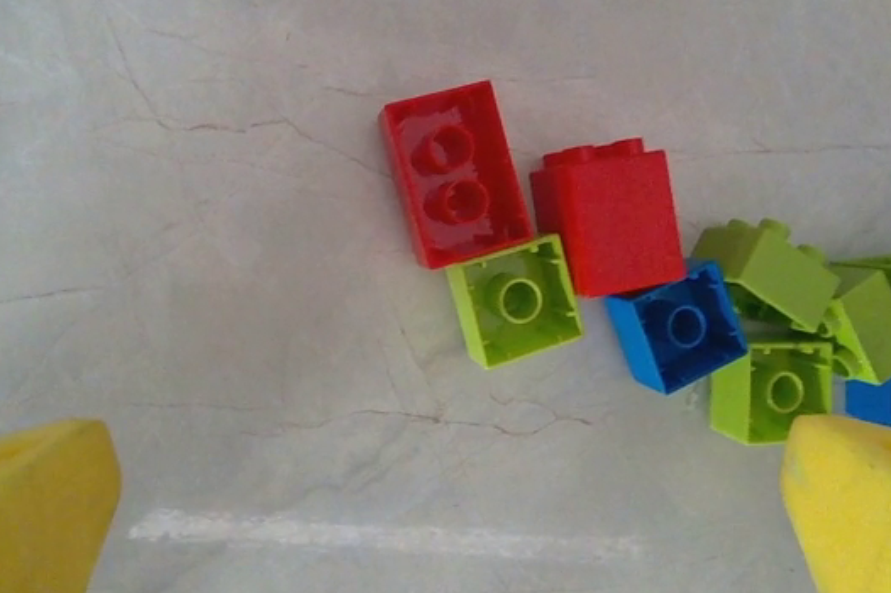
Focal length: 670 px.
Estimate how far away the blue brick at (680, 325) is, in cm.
20.6
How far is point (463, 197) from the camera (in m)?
0.193
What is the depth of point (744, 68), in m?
0.235
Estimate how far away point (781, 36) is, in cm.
23.9
